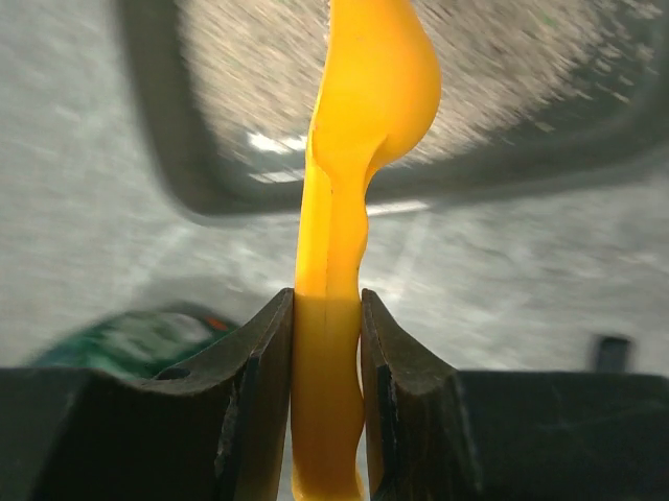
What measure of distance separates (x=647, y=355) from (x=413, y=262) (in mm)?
158

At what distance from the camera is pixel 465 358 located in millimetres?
303

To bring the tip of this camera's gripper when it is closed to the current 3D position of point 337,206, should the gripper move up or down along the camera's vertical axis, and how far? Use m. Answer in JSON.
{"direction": "up", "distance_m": 0.032}

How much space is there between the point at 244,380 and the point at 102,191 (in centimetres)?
42.6

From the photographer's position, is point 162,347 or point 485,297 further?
point 162,347

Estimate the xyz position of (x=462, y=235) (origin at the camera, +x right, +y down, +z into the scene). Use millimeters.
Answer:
(83, -9, 285)

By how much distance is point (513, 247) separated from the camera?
274 millimetres

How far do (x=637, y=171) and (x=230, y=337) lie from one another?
252mm

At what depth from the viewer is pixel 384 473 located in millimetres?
67

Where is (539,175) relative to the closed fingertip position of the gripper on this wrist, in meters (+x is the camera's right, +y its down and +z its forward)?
(0.130, -0.064, 0.108)

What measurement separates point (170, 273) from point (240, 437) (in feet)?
1.225

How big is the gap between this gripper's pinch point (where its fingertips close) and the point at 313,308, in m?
0.023

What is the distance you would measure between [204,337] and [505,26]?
326mm

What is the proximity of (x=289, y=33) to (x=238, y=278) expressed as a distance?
0.676 feet

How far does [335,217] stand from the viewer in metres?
0.131

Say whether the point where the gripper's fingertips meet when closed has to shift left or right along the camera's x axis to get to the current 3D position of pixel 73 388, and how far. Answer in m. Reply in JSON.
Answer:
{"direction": "left", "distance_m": 0.016}

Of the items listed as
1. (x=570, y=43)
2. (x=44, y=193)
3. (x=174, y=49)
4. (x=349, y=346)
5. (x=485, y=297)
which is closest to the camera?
(x=349, y=346)

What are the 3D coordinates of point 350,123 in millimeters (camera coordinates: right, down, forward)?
(3, -41, 136)

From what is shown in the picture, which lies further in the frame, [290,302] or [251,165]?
[251,165]

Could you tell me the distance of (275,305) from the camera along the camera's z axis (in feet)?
0.410

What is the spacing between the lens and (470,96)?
25.9cm

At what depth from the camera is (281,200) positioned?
337 millimetres

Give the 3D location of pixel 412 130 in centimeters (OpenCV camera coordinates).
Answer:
(2.5, -4.2, 14.5)

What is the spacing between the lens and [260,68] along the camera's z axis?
31.1 centimetres

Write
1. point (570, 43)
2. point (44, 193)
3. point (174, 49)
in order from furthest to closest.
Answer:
point (44, 193) > point (174, 49) > point (570, 43)

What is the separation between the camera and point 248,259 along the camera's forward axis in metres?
0.364

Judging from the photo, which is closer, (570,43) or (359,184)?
(359,184)
